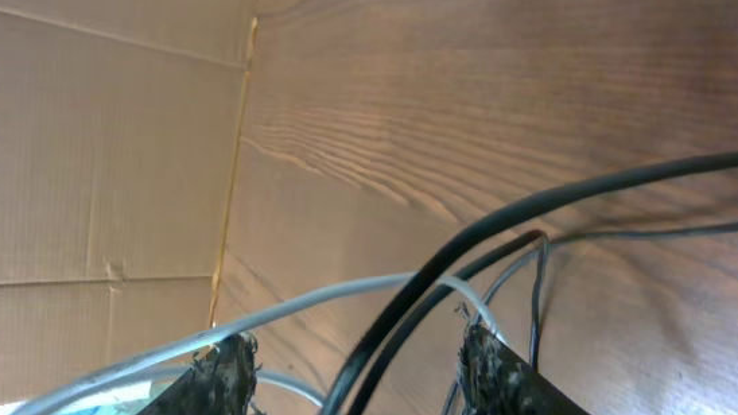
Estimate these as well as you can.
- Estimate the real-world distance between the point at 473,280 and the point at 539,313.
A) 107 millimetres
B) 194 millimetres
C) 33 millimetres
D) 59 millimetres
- D
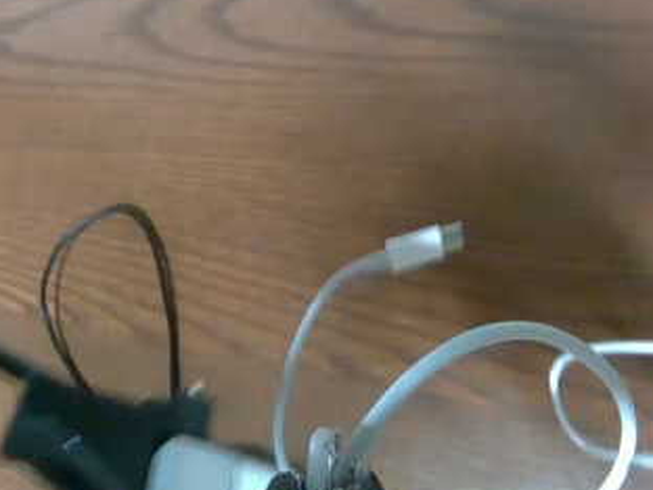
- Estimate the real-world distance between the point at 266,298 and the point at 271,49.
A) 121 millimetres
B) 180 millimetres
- B
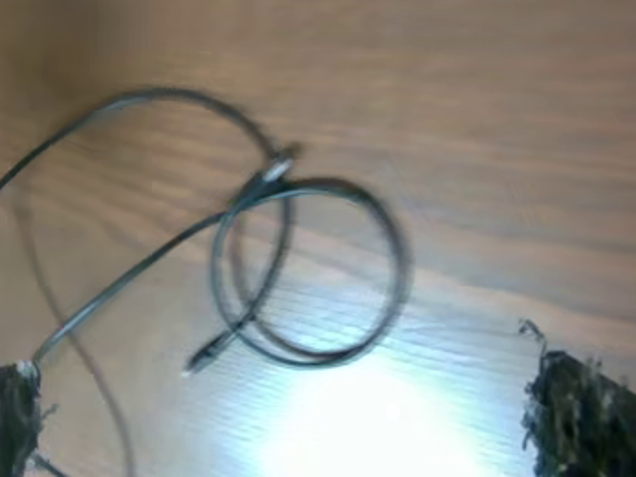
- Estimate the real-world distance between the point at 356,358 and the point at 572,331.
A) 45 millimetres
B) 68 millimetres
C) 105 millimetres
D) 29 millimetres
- C
